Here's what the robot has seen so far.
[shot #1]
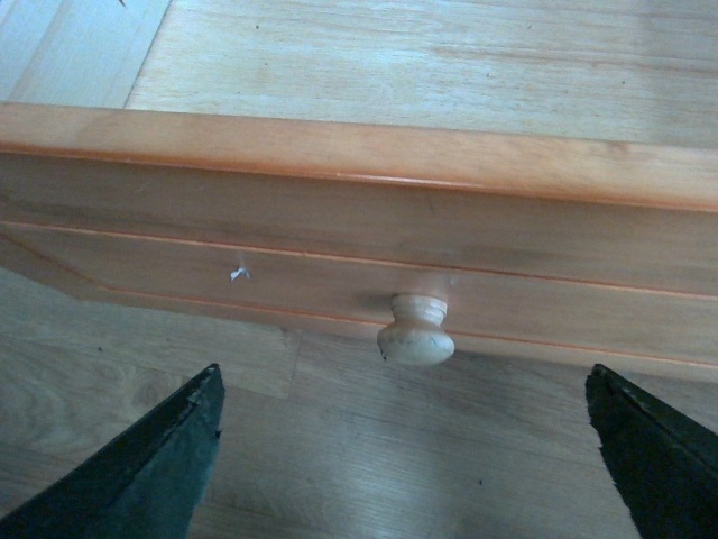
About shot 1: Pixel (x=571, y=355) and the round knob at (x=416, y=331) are 9 centimetres apart.
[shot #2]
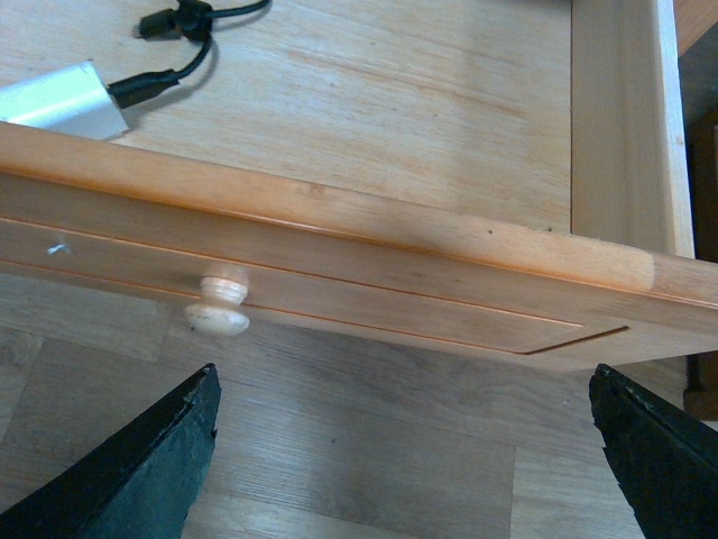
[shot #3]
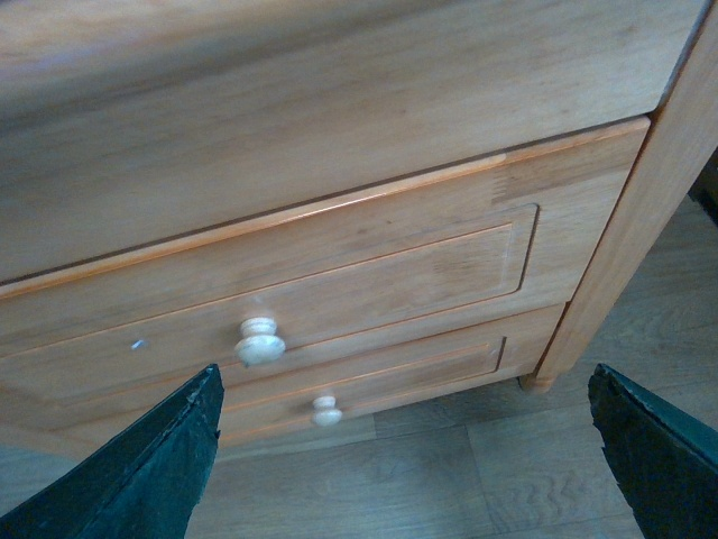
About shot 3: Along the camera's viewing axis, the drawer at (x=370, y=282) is 22 centimetres out.
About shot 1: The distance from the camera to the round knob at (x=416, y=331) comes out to 14 centimetres.
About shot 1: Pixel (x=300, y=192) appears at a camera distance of 9 centimetres.
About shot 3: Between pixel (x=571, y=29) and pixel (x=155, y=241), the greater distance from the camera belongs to pixel (x=155, y=241).
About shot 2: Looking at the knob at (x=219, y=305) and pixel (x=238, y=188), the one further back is the knob at (x=219, y=305).
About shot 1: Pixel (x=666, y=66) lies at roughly 21 centimetres from the camera.
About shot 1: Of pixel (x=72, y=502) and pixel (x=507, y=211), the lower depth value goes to pixel (x=72, y=502).
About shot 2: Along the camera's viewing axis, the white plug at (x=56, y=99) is 20 centimetres out.
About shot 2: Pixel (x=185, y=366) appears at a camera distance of 48 centimetres.
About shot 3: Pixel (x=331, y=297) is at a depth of 22 centimetres.
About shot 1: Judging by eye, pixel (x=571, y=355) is 19 centimetres from the camera.
